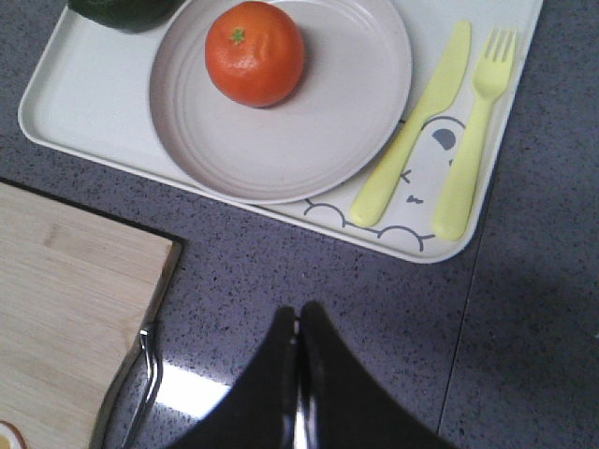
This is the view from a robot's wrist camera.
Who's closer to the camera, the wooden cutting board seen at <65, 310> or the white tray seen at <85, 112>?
wooden cutting board
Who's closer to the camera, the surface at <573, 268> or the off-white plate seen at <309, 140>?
surface at <573, 268>
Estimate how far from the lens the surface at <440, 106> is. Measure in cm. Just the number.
33.4
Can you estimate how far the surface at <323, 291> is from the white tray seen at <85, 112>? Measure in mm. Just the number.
251
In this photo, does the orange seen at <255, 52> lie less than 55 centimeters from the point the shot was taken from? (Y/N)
Y
